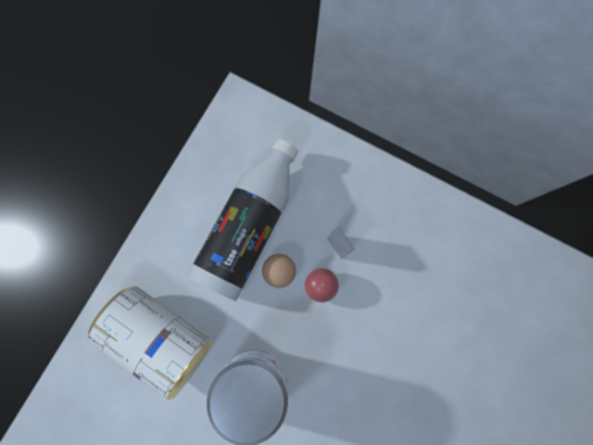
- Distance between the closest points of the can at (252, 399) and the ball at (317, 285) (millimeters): 75
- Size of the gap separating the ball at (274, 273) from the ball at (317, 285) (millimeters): 13
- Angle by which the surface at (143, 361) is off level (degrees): 19
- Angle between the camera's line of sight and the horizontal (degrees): 79
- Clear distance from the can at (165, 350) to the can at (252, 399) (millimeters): 26
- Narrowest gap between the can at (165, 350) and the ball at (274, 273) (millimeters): 87
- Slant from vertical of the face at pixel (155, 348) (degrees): 81
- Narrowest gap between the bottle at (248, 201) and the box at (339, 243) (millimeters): 61
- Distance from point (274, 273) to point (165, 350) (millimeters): 137
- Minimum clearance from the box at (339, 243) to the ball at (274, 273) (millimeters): 51
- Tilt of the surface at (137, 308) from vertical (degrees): 48
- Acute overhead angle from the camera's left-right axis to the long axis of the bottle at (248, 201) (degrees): 63
